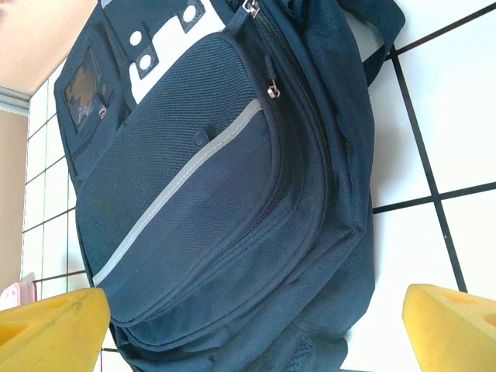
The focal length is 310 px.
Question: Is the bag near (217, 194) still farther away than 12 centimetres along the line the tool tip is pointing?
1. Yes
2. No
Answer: 2

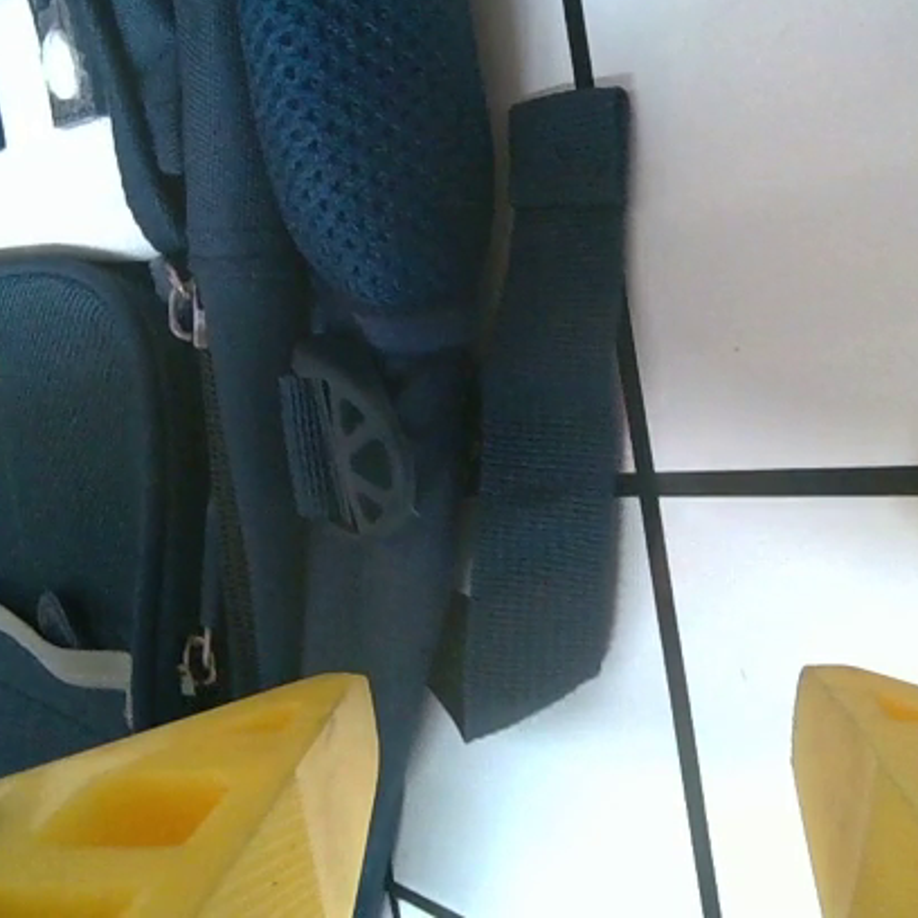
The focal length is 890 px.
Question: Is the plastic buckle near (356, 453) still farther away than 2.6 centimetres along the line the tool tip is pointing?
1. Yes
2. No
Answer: 1

